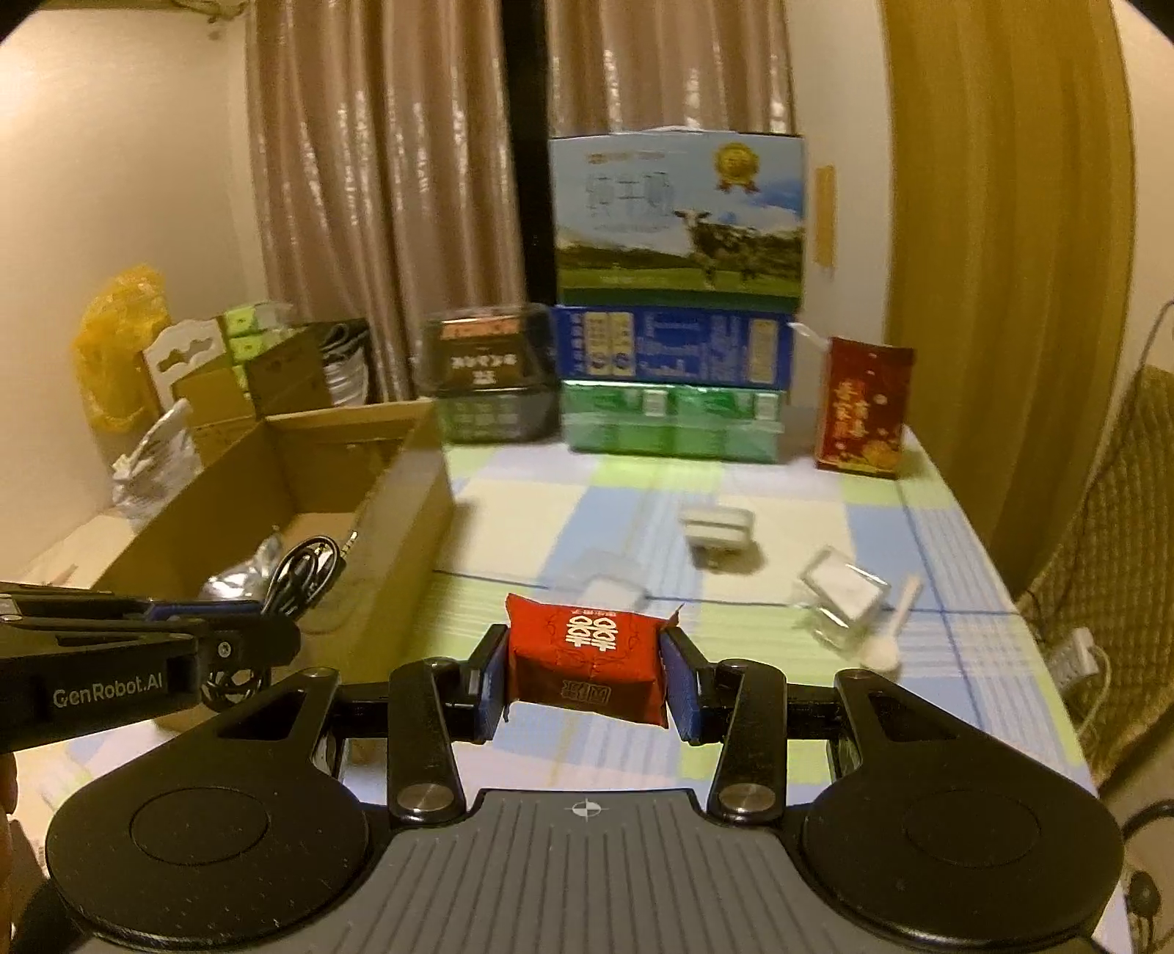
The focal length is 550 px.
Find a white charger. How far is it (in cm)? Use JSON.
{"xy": [716, 529], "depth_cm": 45.5}
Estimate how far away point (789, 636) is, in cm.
40.2
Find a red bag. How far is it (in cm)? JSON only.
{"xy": [863, 403], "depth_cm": 54.5}
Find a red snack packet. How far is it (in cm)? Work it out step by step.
Pixel: (588, 654)
Edges: (579, 711), (595, 609)
Apparent size = √((595 - 579)² + (711 - 609)²) = 103 px
Actual size ≈ 2.6 cm
Distance = focal length × actual size / apparent size = 550 × 2.6 / 103 = 13.9 cm
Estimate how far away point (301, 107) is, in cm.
134.1
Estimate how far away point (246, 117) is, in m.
1.37
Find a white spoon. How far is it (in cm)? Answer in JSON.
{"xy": [891, 632], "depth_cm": 38.6}
